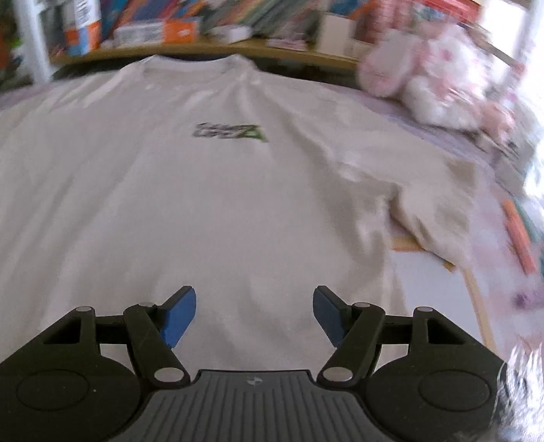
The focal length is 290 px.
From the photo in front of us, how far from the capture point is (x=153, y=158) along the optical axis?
0.249m

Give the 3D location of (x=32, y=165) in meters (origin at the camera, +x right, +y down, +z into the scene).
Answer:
(-0.260, -0.062, 0.227)

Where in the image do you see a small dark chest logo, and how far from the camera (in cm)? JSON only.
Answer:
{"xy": [230, 131], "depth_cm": 28.7}

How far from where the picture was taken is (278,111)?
0.326 meters

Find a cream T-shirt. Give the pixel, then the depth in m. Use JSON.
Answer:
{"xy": [193, 206], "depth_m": 0.219}

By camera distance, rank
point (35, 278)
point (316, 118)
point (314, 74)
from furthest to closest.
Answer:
point (314, 74) → point (316, 118) → point (35, 278)

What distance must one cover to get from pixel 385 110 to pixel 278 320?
359 millimetres

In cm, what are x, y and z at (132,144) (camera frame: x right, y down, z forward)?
(-14.1, -7.8, 26.0)

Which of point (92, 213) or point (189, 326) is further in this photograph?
point (92, 213)

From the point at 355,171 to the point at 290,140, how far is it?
7.5cm

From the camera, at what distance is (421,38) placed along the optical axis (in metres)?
0.330

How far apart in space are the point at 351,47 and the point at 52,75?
0.574m

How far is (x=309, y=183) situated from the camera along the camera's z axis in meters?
0.253

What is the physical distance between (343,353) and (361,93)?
1.457 ft

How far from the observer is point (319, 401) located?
0.049 metres

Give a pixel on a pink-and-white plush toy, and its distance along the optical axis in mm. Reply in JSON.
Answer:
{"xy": [431, 83], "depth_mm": 341}

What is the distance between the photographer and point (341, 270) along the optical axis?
0.643 feet

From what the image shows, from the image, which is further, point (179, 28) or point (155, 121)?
point (179, 28)

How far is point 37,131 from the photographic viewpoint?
0.883ft

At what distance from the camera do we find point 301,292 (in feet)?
0.600
